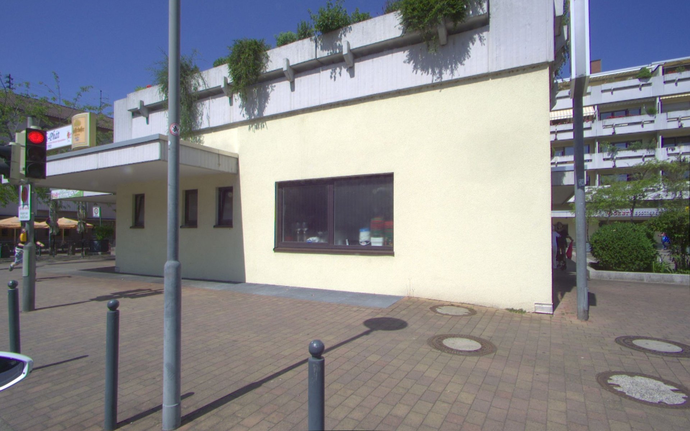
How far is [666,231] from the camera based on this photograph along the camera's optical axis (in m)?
9.58

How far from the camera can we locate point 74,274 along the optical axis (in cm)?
1031

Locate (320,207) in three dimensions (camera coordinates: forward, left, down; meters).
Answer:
(11.47, 0.81, -0.45)

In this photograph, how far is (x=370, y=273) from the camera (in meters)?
7.08

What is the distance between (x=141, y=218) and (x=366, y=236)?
7.66m

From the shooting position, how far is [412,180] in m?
6.73

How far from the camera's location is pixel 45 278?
9.48 metres

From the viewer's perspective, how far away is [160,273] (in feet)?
33.3

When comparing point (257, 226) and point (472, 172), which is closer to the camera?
point (472, 172)

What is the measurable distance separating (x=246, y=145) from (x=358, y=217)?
3.53 m

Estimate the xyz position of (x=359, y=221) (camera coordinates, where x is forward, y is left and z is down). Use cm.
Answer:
(734, -30, -2)

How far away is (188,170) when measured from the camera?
867cm

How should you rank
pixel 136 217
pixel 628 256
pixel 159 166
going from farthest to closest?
pixel 136 217
pixel 628 256
pixel 159 166

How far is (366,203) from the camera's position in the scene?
7319 millimetres

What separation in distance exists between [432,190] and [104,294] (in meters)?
6.92

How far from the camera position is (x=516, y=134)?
19.4 ft

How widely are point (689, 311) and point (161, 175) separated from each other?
11.5m

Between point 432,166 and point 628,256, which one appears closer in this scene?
point 432,166

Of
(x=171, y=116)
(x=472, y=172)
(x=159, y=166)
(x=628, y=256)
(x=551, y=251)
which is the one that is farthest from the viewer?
(x=628, y=256)

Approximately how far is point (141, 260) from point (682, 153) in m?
37.0

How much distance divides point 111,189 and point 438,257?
39.5 ft

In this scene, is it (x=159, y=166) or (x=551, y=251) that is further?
(x=159, y=166)

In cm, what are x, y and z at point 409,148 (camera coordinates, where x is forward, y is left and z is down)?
(674, -122, -136)
